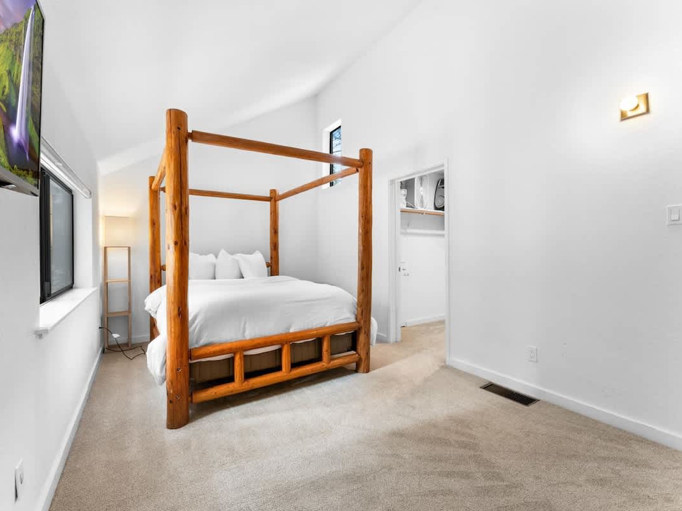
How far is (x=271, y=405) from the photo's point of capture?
92.4 inches

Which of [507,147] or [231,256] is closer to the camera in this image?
[507,147]

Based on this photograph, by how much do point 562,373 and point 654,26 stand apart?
2160 mm

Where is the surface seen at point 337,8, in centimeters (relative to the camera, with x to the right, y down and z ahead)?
(-3, -215, 295)

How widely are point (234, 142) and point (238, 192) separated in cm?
244

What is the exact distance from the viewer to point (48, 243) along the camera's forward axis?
209cm

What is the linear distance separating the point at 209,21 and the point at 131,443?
253cm

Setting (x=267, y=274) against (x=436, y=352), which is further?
(x=267, y=274)

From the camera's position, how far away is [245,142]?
232 centimetres

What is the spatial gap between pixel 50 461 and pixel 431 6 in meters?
4.40

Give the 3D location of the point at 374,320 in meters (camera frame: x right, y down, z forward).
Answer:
(0.30, 0.61, 3.15)

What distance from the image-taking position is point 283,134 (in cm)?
505

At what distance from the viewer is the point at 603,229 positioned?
2.21m

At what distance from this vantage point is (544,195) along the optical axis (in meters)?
2.51

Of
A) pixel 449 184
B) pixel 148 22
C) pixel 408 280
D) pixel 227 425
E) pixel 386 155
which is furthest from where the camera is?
pixel 408 280

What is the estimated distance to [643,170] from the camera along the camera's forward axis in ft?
6.68

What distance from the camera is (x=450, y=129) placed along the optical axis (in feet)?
10.4

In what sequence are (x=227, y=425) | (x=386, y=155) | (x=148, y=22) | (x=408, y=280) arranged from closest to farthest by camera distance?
(x=148, y=22) < (x=227, y=425) < (x=386, y=155) < (x=408, y=280)

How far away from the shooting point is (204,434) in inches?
77.6

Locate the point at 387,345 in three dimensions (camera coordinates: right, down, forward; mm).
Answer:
(509, 1019, 3850)

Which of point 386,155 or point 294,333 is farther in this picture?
point 386,155

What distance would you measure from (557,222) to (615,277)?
19.3 inches

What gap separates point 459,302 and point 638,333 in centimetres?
126
